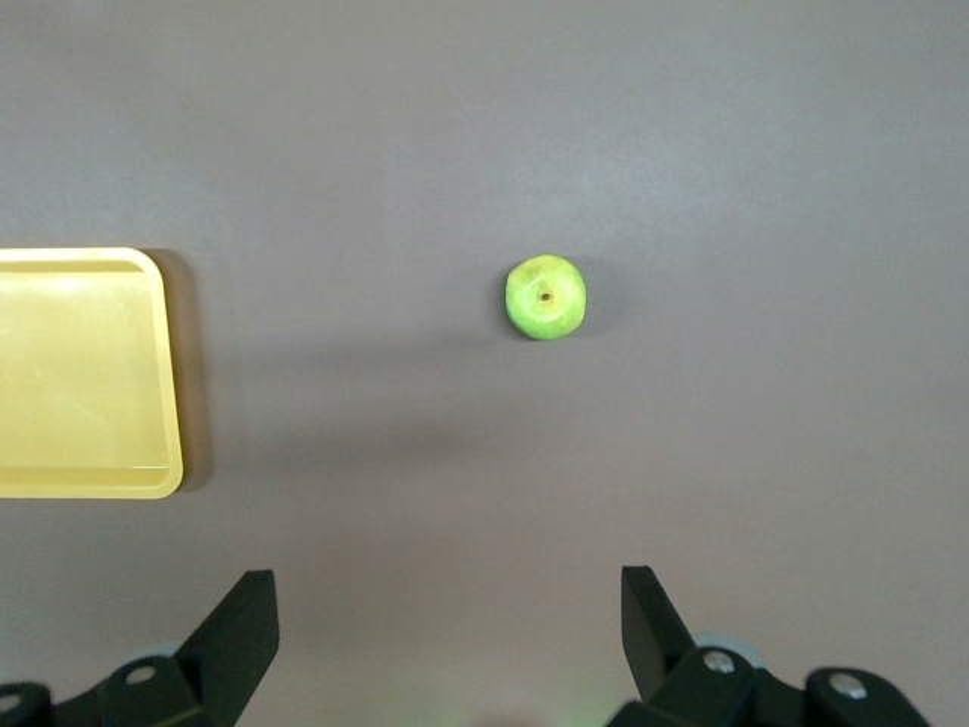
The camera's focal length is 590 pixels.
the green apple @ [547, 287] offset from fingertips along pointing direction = 37 centimeters
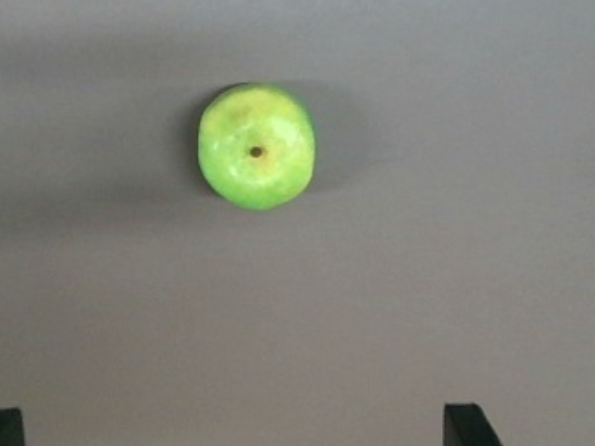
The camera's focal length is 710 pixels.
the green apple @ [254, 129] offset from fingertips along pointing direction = 27 centimeters
